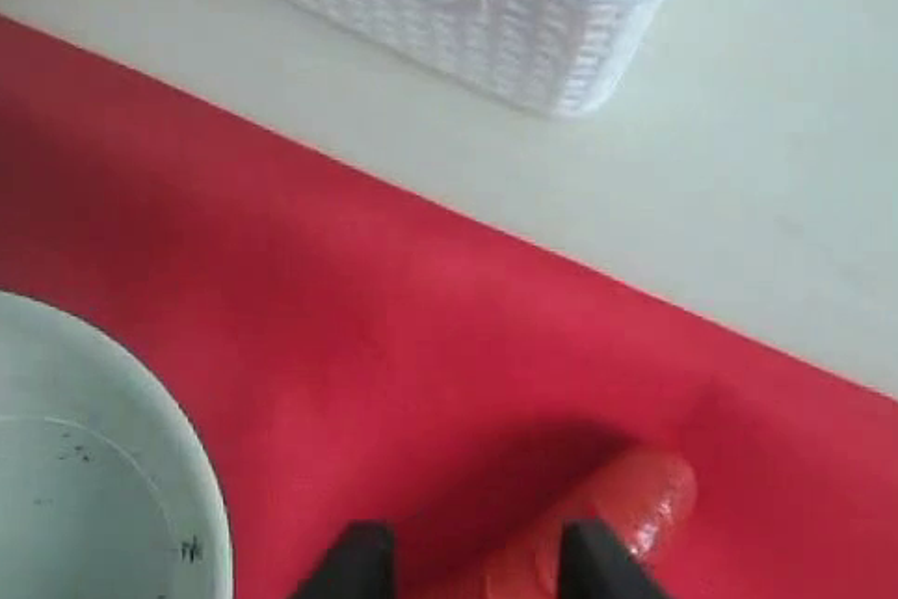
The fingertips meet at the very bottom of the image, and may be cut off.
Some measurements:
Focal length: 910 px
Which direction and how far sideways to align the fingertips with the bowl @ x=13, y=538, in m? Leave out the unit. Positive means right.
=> -0.117
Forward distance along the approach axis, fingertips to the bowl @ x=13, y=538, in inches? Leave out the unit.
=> 4.0
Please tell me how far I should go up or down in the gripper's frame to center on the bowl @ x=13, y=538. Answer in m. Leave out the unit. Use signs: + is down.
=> 0.057
